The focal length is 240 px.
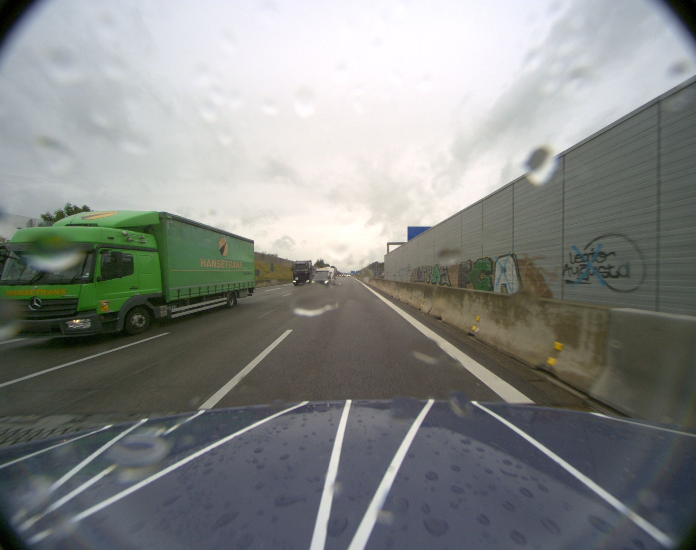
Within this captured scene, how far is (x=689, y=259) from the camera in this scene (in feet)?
13.4

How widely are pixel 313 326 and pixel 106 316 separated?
5251 mm

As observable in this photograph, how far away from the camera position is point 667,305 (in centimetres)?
438

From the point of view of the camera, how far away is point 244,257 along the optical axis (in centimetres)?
1362

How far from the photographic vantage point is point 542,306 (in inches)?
288

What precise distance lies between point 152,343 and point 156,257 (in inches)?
110

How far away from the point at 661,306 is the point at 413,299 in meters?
7.03

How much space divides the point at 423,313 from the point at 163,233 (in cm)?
924

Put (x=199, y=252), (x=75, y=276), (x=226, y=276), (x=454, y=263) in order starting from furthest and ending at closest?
(x=454, y=263), (x=226, y=276), (x=199, y=252), (x=75, y=276)

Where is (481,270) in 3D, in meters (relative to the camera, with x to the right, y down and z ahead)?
(5.78, -0.32, 10.73)

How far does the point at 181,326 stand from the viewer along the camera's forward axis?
28.4ft

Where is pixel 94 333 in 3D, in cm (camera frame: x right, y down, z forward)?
(-607, 133, 582)

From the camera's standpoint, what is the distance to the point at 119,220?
723cm

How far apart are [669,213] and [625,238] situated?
0.76 meters

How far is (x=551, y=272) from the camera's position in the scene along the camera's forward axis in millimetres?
6921

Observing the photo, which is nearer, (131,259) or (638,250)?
(638,250)

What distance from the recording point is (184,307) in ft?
31.4

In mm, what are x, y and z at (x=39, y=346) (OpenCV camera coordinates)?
(-8164, 1808, 6430)

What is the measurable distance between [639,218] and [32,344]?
1471cm

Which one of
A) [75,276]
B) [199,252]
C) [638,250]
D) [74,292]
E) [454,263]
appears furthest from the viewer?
[454,263]

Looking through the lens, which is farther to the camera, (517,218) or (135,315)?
(517,218)

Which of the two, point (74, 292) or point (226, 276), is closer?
point (74, 292)

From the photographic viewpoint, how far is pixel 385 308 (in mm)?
11349
